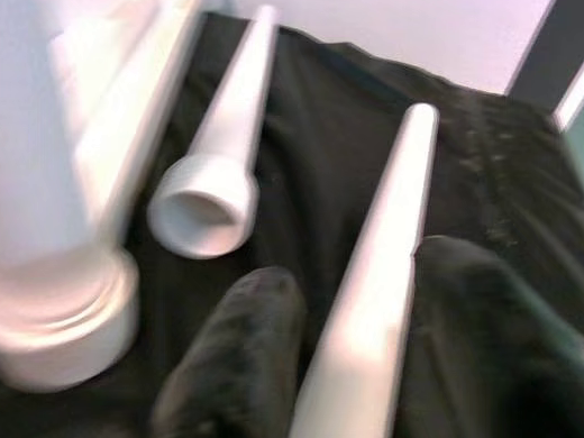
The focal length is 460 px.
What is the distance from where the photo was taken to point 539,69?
1.816 feet

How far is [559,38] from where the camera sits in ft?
1.750

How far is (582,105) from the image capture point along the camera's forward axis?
22.38 inches

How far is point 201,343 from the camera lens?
0.070 meters

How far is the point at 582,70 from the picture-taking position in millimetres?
542

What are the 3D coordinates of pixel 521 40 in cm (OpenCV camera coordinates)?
(28.2, -21.9, 54.2)

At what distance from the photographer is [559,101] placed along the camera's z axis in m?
0.566

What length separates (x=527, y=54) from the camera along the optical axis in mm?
547

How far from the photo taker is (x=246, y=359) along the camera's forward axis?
0.062 m

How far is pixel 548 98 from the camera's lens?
56.8cm
